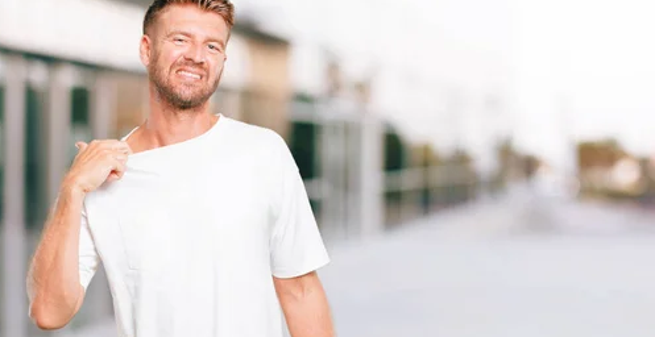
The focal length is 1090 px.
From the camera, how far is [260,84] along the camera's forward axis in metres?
12.2

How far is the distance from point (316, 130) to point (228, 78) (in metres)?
4.24

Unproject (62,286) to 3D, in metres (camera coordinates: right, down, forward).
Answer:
(-0.42, 0.19, 1.73)

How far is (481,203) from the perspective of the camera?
24.7 meters

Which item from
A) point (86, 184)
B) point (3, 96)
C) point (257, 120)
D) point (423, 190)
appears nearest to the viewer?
point (86, 184)

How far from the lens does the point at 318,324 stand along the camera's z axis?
197 cm

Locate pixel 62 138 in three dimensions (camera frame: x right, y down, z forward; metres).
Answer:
(-1.78, -0.20, 7.32)

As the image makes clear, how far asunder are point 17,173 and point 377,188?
1112 cm

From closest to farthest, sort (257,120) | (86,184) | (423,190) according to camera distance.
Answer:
(86,184), (257,120), (423,190)

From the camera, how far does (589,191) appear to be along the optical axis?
17.6 meters

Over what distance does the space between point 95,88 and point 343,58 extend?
867cm

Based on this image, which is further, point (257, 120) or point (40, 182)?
point (257, 120)

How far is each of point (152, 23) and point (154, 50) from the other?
48 millimetres

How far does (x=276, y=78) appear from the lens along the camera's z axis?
12.9 metres

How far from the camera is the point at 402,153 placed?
18868 millimetres

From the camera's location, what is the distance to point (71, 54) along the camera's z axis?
739cm

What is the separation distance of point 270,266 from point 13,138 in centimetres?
511

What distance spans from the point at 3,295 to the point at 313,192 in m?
7.70

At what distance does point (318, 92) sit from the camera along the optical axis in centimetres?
1495

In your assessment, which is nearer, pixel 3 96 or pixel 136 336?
pixel 136 336

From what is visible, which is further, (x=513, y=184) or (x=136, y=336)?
(x=513, y=184)

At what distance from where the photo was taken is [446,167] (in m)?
22.5

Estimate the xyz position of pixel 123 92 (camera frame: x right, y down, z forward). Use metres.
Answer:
(-1.56, -0.58, 8.27)
